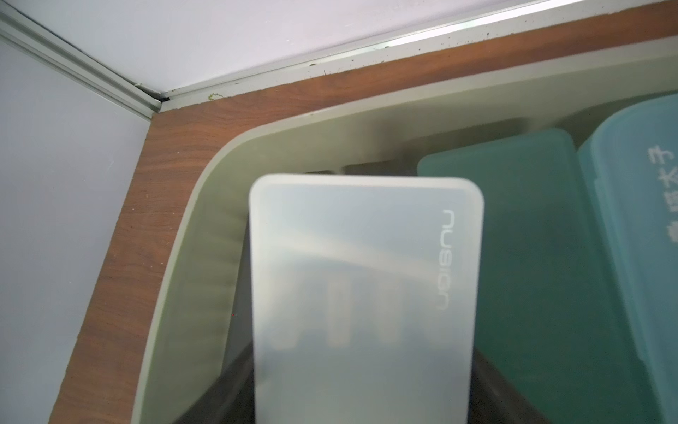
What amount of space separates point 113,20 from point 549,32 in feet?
1.46

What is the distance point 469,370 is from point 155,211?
1.250ft

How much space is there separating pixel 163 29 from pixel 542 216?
398 millimetres

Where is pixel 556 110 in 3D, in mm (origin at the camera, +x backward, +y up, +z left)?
(-127, 51, -112)

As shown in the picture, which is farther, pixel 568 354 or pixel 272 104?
pixel 272 104

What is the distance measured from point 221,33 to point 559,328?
1.210 feet

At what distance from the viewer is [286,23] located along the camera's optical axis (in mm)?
249

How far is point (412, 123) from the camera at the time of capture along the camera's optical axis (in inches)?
5.86

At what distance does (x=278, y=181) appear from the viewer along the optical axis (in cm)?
6.1

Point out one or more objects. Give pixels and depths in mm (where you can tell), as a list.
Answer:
- dark green case (531, 257): 104 mm
- light blue case (642, 220)
- translucent white pencil case (363, 286)

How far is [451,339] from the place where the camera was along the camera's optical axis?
0.06 meters

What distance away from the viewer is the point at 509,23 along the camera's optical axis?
0.20 m

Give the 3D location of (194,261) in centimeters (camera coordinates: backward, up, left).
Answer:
(-19.0, -3.6, 12.2)

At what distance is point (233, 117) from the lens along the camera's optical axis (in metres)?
0.30

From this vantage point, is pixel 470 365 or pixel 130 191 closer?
pixel 470 365

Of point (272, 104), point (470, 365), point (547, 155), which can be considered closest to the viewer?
point (470, 365)

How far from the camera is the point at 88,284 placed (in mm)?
355

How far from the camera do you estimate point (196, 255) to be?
0.624 feet
